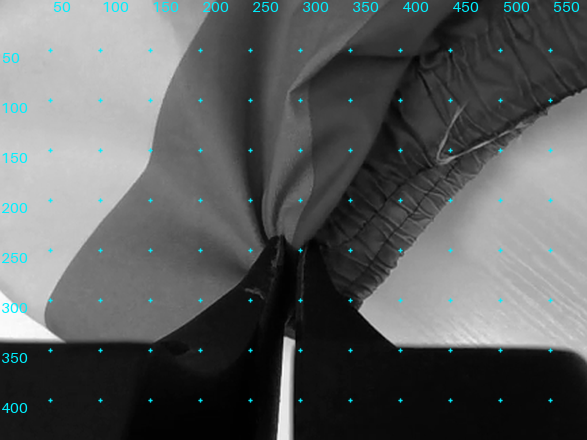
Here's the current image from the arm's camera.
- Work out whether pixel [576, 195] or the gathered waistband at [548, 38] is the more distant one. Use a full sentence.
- In this photo, of pixel [576, 195] and the gathered waistband at [548, 38], the more distant one is pixel [576, 195].
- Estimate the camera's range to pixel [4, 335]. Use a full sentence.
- Pixel [4, 335] appears at a camera distance of 0.274 meters.
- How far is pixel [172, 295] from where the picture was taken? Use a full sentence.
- Judging by eye, pixel [172, 295] is 0.179 meters from the camera.
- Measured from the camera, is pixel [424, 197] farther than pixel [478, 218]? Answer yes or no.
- no
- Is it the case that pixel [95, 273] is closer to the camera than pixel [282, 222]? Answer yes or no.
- no
